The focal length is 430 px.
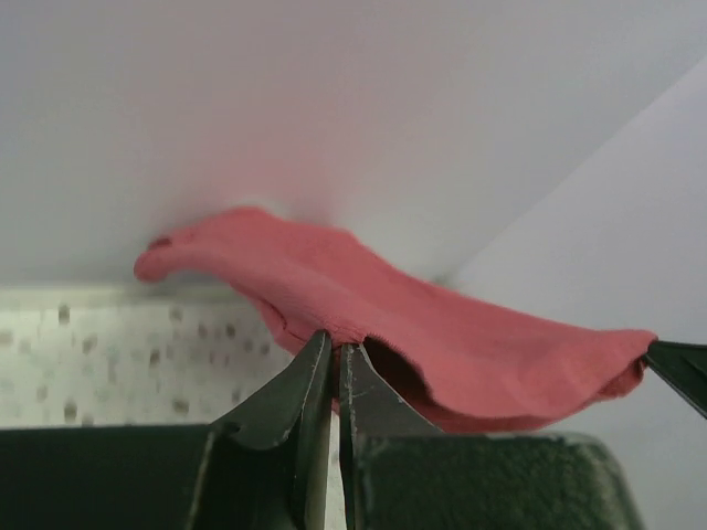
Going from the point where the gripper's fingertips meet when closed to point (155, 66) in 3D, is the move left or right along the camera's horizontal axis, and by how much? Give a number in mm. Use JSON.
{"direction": "left", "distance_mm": 162}

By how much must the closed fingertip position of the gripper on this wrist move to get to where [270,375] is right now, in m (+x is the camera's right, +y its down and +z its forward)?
(-0.120, 0.128, 0.462)

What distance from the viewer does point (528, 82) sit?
1.788 ft

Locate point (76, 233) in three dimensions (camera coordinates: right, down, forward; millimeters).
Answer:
(-313, -39, 470)

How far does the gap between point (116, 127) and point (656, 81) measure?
75.3cm

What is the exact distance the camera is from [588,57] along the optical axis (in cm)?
54.9

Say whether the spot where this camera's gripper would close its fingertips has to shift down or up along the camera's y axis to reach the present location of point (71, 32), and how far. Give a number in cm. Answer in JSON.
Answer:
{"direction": "up", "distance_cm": 19.7}

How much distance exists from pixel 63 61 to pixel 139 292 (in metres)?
0.322

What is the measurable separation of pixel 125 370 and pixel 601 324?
0.768m

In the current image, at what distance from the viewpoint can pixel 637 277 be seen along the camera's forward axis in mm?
736

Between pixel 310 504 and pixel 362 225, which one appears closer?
pixel 310 504

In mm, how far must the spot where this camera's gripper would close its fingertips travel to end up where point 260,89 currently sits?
338

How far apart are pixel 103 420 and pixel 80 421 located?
2.2 cm

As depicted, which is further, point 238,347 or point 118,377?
point 238,347

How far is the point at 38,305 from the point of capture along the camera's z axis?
49.6 cm

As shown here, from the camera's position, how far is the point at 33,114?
13.71 inches

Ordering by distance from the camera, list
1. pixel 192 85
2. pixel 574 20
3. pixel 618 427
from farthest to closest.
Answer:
pixel 618 427 > pixel 574 20 > pixel 192 85

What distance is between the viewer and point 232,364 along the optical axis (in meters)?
0.588

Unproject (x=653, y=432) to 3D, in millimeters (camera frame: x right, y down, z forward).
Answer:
(490, 274, 712)

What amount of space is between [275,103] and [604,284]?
0.661 metres

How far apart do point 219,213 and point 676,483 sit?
815mm

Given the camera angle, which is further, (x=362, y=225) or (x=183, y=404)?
(x=362, y=225)

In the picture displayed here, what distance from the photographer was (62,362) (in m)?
0.475

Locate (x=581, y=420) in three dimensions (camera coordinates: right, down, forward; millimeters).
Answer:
(411, 282, 794)

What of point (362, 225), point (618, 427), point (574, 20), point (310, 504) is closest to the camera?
point (310, 504)

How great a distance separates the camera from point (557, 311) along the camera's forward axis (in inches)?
33.03

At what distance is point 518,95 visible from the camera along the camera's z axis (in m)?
0.561
